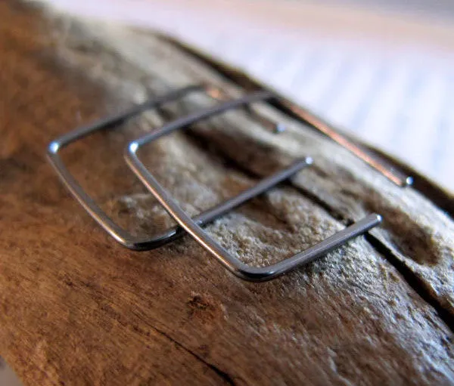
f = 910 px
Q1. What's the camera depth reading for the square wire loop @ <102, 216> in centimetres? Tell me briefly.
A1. The distance from the camera to the square wire loop @ <102, 216> is 7.6cm.

